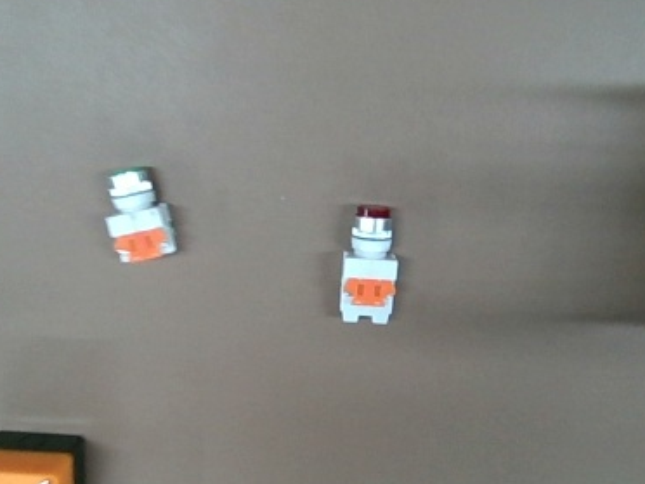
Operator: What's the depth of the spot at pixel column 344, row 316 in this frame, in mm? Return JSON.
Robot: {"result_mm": 483}
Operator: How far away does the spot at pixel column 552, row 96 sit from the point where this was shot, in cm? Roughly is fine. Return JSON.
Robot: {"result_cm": 48}
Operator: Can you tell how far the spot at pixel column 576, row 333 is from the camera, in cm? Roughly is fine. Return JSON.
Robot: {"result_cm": 51}
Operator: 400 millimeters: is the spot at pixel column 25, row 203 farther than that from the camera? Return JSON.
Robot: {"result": true}
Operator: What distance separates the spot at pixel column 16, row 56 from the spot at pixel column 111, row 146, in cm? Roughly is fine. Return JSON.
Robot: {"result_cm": 9}
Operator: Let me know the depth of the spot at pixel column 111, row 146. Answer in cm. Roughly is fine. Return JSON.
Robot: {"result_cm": 48}
